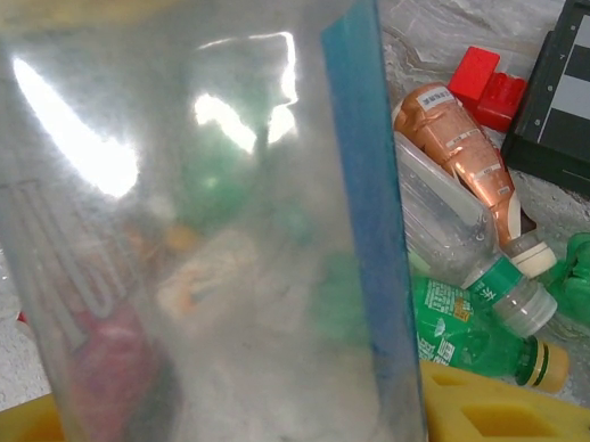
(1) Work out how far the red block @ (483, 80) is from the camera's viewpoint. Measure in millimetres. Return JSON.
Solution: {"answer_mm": 393}
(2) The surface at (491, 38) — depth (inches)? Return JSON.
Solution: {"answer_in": 18.0}
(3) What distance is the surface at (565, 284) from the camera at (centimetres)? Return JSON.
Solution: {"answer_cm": 30.0}
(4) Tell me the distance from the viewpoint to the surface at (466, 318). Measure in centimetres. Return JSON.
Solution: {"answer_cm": 27.0}
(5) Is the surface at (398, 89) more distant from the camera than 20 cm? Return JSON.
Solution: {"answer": true}
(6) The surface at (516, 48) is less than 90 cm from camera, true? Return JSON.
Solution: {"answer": true}
